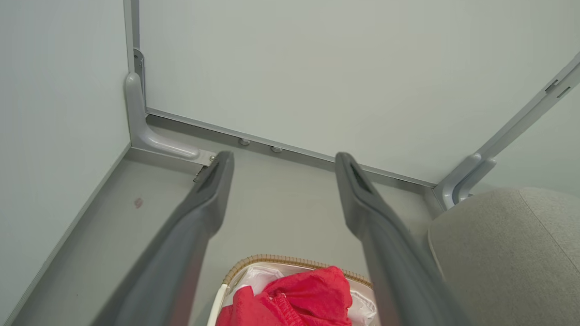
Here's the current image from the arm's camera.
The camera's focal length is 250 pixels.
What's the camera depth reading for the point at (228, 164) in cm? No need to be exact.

Roughly 10 cm.

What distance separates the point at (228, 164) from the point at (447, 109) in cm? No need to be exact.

Approximately 71 cm.

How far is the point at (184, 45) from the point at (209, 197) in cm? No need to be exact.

Roughly 55 cm.

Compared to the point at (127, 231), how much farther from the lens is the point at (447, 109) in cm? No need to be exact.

Roughly 15 cm.

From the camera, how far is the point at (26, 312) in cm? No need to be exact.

37 cm.

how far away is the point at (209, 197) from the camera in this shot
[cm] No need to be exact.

I'd estimate 9 cm.

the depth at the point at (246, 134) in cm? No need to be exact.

Approximately 70 cm.

